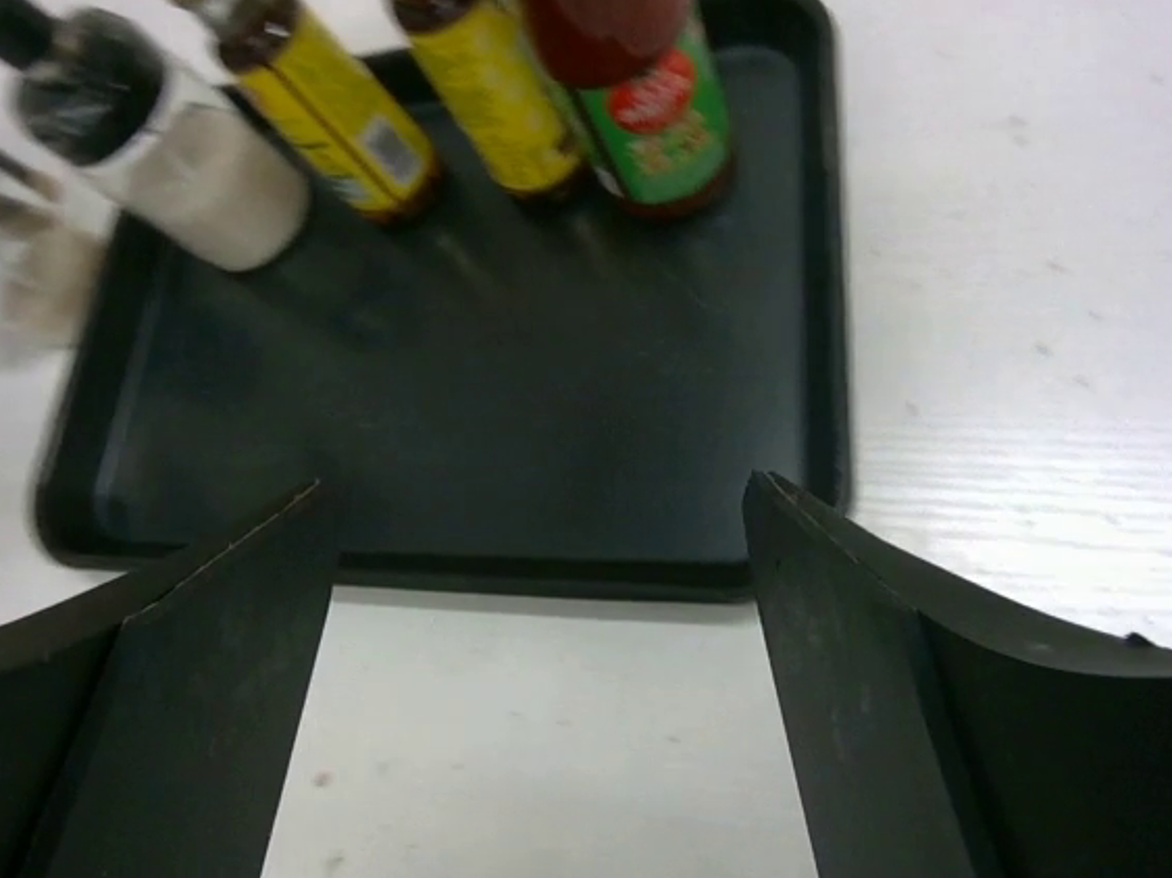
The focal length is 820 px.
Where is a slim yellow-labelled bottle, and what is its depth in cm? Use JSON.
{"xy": [311, 90], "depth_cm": 29.2}
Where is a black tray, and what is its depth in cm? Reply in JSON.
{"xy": [538, 404], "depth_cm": 31.2}
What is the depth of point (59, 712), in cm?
6.9
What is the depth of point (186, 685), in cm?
9.1
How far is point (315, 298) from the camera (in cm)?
36.9
